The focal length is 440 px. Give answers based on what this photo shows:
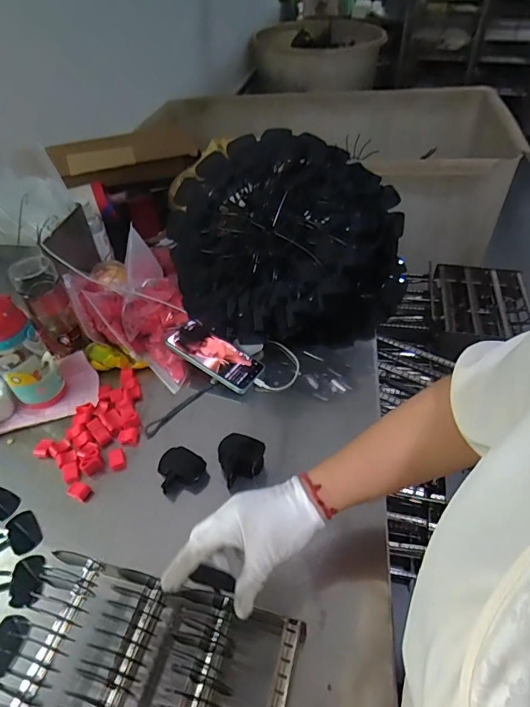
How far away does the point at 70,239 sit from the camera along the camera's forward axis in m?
0.837

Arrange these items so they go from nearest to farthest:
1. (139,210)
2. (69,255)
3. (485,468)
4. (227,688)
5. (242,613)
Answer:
(485,468) < (242,613) < (227,688) < (69,255) < (139,210)

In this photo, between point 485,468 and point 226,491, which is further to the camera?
point 226,491

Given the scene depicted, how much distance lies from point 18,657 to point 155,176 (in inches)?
35.99

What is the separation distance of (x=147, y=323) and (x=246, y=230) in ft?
0.773

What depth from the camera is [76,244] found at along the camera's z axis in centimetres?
84.6

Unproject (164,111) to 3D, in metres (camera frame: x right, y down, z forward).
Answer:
(-0.386, -0.931, 1.676)

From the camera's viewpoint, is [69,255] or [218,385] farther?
[69,255]

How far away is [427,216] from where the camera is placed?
1.453 m

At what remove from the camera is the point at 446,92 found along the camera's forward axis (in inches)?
62.47

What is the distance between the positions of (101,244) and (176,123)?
1.082 meters

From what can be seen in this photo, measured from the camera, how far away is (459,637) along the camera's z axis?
23.8 centimetres

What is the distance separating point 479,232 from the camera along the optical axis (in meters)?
1.573

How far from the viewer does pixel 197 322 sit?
0.765 meters

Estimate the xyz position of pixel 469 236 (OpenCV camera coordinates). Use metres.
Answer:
(0.742, -0.425, 1.583)

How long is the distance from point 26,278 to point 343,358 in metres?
0.548

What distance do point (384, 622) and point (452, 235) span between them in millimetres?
1350

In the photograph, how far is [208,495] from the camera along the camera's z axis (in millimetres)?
597

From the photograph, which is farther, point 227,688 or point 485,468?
point 227,688

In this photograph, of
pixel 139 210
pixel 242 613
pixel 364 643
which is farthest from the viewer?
pixel 139 210

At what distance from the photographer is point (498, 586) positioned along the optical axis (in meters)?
0.227

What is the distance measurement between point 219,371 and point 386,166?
2.853 feet

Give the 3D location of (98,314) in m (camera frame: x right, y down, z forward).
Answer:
(-0.279, -0.066, 0.729)
